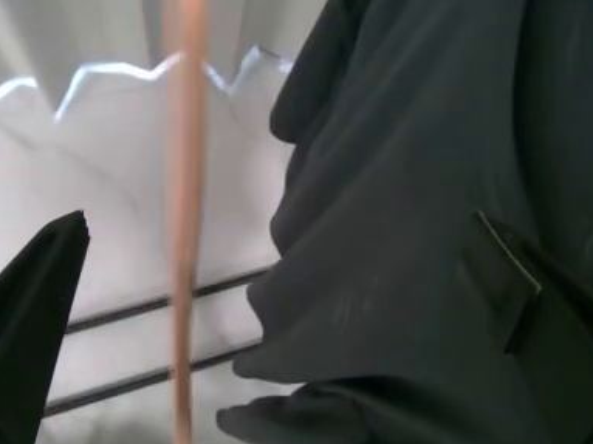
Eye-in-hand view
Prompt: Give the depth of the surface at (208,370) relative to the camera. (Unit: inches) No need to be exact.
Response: around 39 in

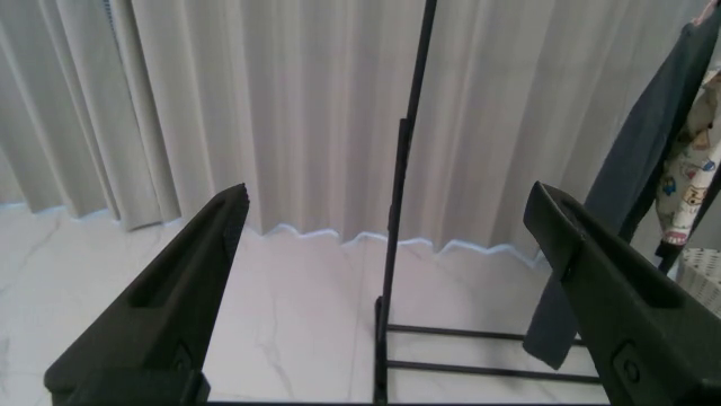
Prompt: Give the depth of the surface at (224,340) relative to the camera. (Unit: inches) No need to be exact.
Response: around 45 in

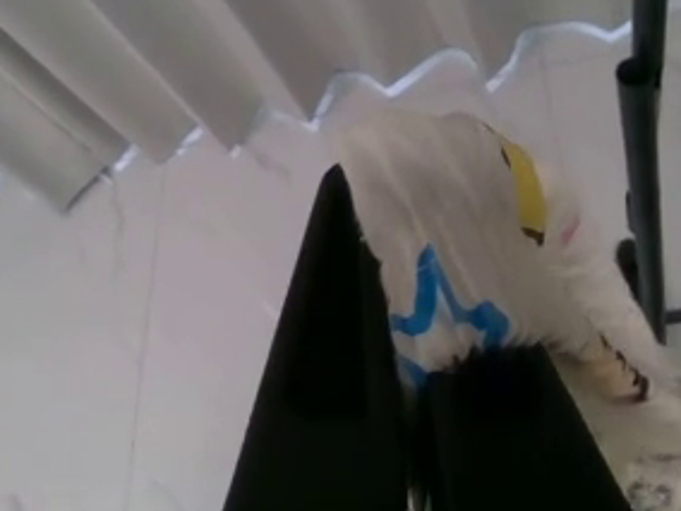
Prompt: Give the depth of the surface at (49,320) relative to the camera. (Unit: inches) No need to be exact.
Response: around 61 in

